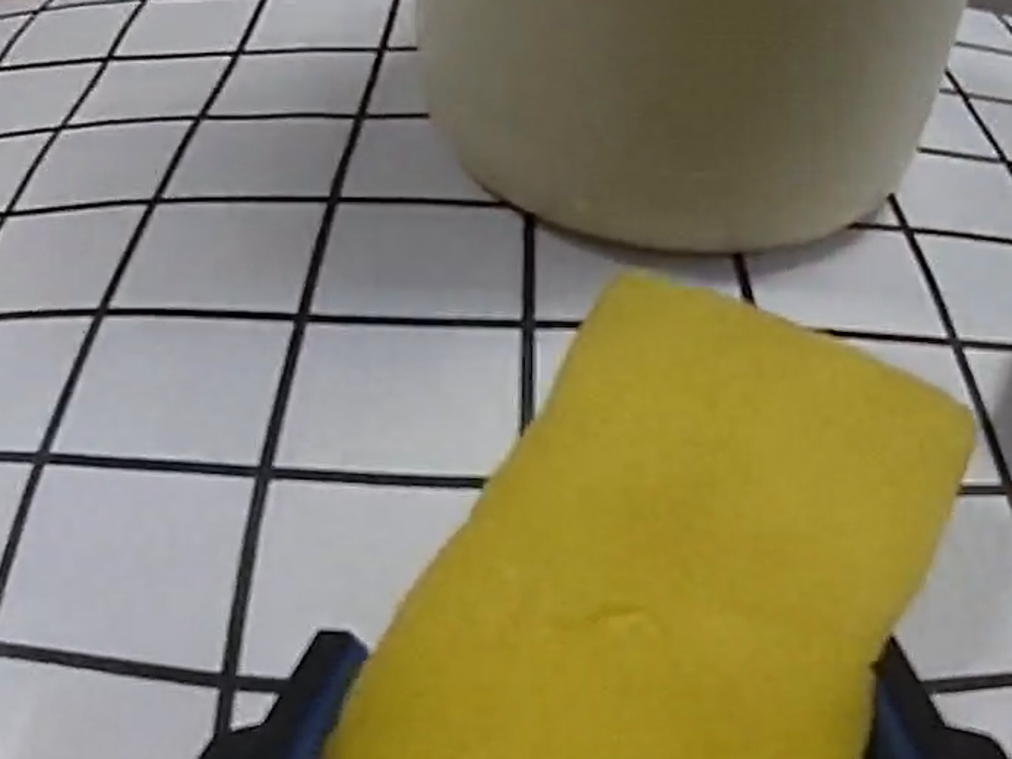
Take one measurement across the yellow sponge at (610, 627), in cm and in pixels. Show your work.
True span ≈ 5.6 cm
Endpoints: (430, 564), (869, 719)
Span in pixels = √((869 − 430)² + (719 − 564)²) = 466 px
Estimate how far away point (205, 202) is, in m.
0.20
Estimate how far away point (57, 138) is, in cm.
21.2
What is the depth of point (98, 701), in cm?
11.9
